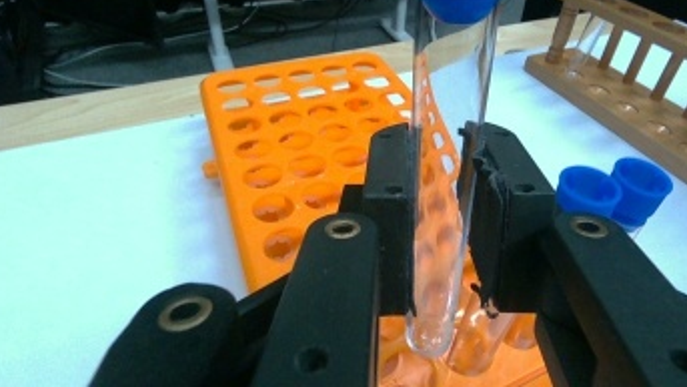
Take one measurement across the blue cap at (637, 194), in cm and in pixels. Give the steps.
Actual size ≈ 1.5 cm
Edges: (612, 174), (656, 209)
Apparent size = sqrt((656 - 612)^2 + (209 - 174)^2) = 56 px
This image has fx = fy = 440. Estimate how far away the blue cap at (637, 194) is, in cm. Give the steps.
Distance = focal length * actual size / apparent size = 440 * 1.5 / 56 = 11.8 cm
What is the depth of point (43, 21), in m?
1.603
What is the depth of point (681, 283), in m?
0.240
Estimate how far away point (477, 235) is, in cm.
8.6
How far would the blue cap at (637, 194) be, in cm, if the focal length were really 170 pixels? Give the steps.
Distance = focal length * actual size / apparent size = 170 * 1.5 / 56 = 4.6 cm
